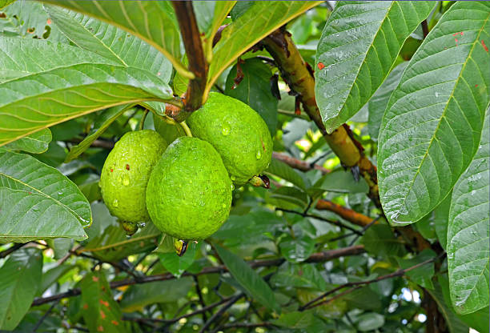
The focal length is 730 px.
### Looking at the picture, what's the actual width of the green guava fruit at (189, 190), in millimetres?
I'd estimate 66 millimetres.

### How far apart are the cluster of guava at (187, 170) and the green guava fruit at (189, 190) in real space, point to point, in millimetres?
Somewhere around 13 millimetres.

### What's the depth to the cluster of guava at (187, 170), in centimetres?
Approximately 46.6 centimetres.

